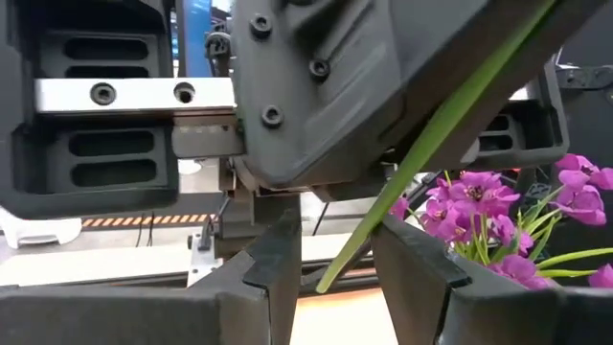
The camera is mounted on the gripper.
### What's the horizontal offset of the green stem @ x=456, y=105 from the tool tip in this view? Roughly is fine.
20 millimeters to the right

